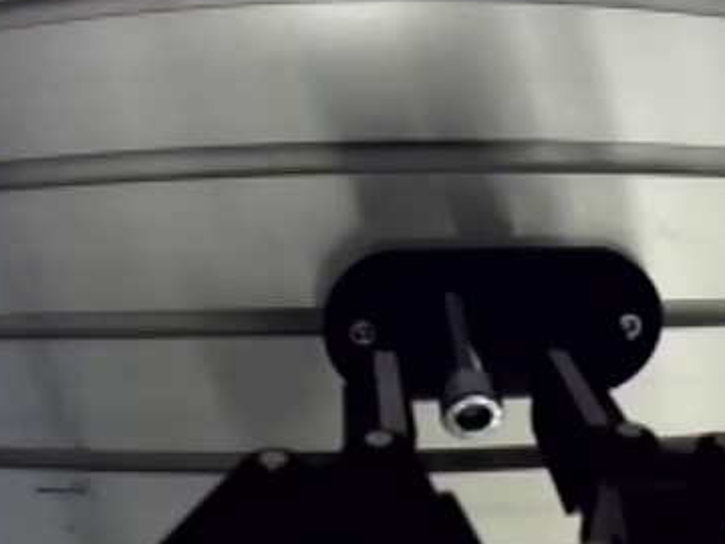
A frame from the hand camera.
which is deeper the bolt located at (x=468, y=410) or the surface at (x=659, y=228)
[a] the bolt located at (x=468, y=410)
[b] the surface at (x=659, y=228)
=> [b] the surface at (x=659, y=228)
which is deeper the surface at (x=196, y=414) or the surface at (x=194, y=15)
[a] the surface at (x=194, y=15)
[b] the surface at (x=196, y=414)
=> [b] the surface at (x=196, y=414)
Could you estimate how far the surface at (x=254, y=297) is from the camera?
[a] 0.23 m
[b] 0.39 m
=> [a] 0.23 m
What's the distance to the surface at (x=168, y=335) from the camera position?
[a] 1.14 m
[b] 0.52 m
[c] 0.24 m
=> [c] 0.24 m
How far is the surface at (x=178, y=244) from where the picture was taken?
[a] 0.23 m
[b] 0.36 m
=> [a] 0.23 m
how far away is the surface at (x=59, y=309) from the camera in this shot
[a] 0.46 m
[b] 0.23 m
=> [b] 0.23 m
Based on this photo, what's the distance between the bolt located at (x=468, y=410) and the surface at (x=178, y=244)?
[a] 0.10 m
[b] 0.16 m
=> [a] 0.10 m
